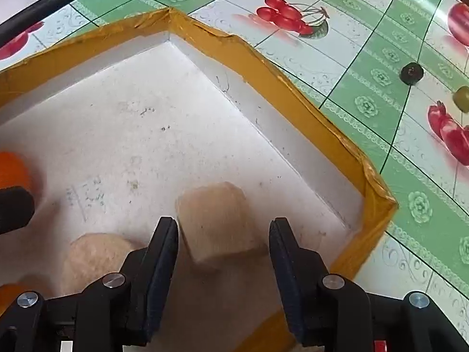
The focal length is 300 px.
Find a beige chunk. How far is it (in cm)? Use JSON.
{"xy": [216, 219], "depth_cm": 11.7}
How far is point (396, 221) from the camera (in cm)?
15.4
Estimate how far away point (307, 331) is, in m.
0.06
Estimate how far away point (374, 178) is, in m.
0.12
